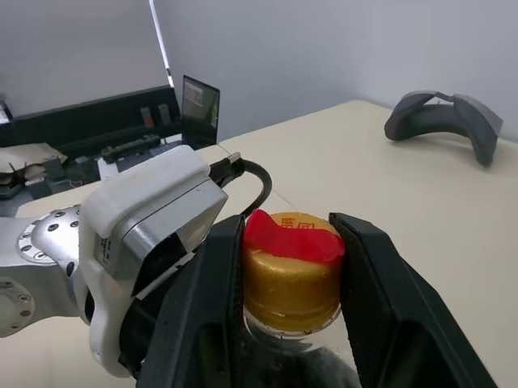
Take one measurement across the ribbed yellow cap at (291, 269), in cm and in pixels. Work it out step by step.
True size: about 3.5 cm
Opposite edges: (286, 335), (296, 212)
Size in pixels = sqrt((296 - 286)^2 + (335 - 212)^2) = 123 px
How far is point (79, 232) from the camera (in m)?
0.109
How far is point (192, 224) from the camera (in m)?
0.111
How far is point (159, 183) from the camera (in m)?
0.102
